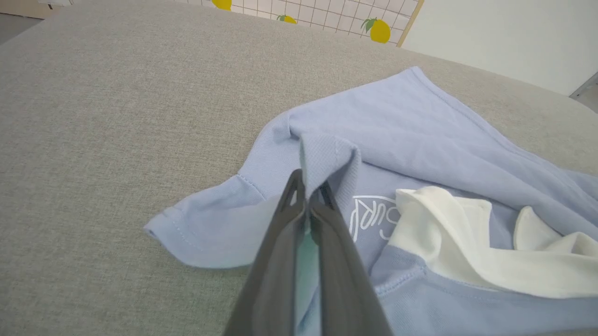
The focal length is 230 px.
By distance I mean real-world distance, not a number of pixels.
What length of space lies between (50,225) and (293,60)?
28.5cm

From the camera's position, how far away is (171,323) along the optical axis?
13.2 cm

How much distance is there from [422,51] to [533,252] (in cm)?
116.5

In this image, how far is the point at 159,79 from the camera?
0.24m

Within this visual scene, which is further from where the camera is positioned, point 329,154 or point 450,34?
point 450,34

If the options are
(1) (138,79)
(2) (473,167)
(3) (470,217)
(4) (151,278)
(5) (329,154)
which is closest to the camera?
(5) (329,154)

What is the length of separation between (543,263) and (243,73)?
33.1 centimetres

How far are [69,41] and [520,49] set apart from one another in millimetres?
1615

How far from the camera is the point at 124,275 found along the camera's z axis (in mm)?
137

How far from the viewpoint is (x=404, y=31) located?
2.811 feet

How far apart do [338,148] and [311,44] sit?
301 mm

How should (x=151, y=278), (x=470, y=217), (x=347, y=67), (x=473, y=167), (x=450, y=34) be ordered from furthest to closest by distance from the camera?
(x=450, y=34) → (x=347, y=67) → (x=473, y=167) → (x=470, y=217) → (x=151, y=278)

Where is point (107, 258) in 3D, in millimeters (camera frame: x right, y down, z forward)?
(-121, 63, 140)

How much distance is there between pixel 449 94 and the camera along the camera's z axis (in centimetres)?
32.5

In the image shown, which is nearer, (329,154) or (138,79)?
(329,154)

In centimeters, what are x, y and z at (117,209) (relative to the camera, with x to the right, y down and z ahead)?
(-12.6, 3.5, 15.5)

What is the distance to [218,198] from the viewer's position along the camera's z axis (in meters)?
0.16

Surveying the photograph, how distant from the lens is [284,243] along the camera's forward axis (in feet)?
0.22

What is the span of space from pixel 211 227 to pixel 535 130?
454 mm

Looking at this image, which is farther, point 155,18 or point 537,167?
point 155,18

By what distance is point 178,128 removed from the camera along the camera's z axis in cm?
20.3

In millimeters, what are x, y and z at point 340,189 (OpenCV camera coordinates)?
(18, 13, 98)

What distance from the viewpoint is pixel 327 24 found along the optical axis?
850 mm
